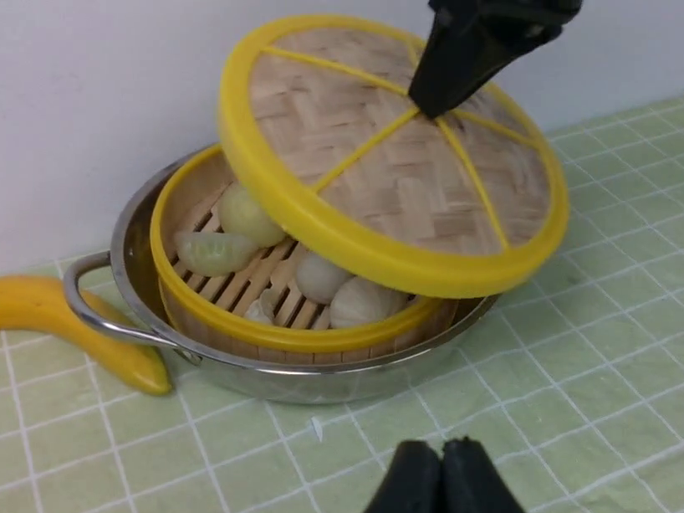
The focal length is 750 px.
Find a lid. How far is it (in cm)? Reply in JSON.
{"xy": [418, 197], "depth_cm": 39.6}
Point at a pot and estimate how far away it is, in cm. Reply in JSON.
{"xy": [329, 383], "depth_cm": 45.8}
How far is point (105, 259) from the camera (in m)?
0.49
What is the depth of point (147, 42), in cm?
51.8
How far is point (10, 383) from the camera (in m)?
0.49
